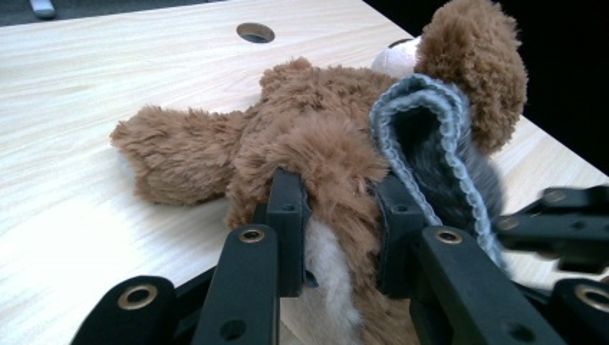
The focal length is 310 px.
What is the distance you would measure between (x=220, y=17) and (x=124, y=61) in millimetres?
148

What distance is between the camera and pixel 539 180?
0.353m

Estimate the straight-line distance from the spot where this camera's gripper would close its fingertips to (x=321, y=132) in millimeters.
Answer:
22

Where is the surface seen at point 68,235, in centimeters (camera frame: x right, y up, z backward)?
(-15.5, -4.1, -20.3)

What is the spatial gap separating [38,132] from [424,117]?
0.285 metres

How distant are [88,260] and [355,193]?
19.0 centimetres

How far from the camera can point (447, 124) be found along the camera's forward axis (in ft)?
0.315

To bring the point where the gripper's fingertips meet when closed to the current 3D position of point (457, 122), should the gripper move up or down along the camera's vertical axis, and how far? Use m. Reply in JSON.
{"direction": "up", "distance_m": 0.023}

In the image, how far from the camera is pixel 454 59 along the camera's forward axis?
0.137m

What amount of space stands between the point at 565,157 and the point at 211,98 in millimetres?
438

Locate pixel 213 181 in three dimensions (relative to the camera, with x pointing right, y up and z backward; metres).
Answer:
(-0.063, -0.006, -0.215)

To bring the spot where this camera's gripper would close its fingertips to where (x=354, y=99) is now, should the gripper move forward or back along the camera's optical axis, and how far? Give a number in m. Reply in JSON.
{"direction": "forward", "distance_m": 0.039}

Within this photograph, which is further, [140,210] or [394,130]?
[140,210]

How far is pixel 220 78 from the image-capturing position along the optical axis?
33.3 centimetres

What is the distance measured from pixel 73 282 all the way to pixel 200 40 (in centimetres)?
28.6

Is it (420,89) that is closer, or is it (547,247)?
(420,89)

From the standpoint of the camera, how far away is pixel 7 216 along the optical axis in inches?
7.92

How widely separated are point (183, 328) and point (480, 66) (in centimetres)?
14.4

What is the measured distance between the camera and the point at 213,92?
31.7 cm

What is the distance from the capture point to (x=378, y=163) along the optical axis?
0.340ft

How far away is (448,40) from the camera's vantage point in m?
0.137

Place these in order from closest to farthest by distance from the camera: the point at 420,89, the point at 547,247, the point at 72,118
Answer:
the point at 420,89
the point at 547,247
the point at 72,118

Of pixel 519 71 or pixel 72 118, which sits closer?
pixel 519 71

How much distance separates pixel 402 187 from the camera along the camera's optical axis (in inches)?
3.63

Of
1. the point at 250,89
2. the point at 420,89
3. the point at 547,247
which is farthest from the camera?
the point at 250,89

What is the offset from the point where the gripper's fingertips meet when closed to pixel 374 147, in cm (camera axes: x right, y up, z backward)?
(1.6, 1.7, 0.0)

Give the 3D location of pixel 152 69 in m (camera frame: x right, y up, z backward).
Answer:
(-0.155, 0.105, -0.317)
